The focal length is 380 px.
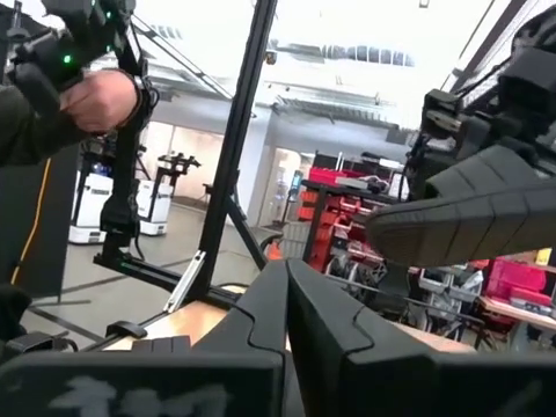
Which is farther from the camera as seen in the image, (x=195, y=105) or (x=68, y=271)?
(x=195, y=105)

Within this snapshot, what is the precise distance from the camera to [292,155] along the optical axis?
4.947 meters

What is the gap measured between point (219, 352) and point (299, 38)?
170.84 inches

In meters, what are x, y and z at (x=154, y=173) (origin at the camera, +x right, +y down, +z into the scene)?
(-1.475, -0.422, 4.350)

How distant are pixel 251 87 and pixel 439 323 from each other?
5.975ft

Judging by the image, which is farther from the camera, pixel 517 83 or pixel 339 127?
pixel 339 127

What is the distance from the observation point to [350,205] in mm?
2259

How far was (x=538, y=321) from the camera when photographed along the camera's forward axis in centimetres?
188.2

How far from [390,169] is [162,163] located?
2584 mm

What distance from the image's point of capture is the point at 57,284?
7.437ft

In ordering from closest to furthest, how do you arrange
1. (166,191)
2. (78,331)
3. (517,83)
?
(517,83) → (78,331) → (166,191)

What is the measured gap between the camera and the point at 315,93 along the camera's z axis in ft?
15.562

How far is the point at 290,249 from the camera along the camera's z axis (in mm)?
2711

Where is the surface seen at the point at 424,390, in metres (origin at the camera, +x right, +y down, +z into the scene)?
(0.015, 0.018, 0.038)

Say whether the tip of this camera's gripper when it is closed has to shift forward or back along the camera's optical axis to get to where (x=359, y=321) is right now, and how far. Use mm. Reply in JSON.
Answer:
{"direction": "back", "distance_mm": 41}

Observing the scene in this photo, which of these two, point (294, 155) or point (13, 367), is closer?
point (13, 367)

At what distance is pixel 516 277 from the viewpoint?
84.08 inches

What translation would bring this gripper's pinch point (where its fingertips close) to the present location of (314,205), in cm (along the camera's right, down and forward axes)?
(24.3, -3.9, 251.0)

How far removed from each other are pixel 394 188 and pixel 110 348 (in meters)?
1.911

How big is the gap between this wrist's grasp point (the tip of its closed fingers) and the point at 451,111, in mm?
399

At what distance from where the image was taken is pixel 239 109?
2.491ft

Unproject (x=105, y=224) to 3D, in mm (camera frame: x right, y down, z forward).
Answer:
(-404, 36, 846)

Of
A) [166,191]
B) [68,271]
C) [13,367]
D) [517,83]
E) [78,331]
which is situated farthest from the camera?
[166,191]

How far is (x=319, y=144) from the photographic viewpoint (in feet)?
16.074

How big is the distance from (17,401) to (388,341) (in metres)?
0.051

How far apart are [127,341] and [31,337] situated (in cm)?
16.6

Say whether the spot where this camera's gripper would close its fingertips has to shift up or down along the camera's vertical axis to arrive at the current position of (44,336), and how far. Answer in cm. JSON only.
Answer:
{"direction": "down", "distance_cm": 12.9}
